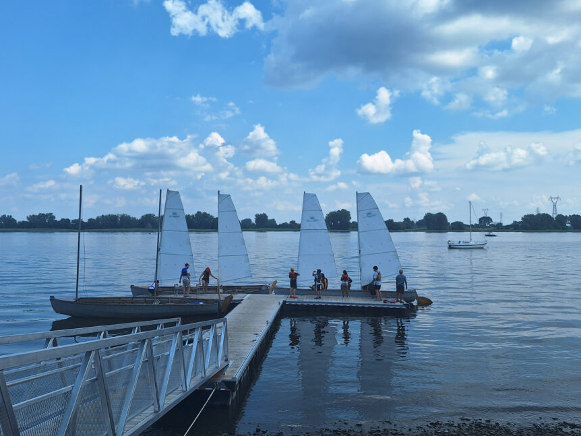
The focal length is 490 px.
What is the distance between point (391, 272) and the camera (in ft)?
103

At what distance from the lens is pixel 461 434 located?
11.1m

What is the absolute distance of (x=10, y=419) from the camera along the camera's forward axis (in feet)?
16.4

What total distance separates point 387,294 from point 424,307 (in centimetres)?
260

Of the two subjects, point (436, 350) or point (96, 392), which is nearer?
point (96, 392)

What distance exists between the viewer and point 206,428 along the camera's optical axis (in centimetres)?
1145

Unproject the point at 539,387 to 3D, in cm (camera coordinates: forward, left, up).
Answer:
(1504, -747, -509)

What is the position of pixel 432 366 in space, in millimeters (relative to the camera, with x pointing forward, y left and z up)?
(17376, -4937, -5198)

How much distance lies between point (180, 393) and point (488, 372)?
11055 millimetres

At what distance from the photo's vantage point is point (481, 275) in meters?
53.2

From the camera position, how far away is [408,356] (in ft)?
61.8

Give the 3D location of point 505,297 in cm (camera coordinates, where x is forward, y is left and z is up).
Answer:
(3619, -1554, -578)

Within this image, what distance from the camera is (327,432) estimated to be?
1130 centimetres

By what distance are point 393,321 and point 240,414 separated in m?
15.5

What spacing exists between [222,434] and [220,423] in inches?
23.8

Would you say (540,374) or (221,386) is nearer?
(221,386)

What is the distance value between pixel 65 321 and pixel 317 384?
18588mm

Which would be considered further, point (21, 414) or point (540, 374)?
point (540, 374)

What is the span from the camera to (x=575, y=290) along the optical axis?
4027 cm

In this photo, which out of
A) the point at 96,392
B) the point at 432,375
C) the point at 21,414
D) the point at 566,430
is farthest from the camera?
the point at 432,375

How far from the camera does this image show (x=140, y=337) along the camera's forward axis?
8.25 metres

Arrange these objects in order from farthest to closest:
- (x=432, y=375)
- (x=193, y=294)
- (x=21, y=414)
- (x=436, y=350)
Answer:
(x=193, y=294)
(x=436, y=350)
(x=432, y=375)
(x=21, y=414)

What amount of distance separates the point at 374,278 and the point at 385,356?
35.9 ft
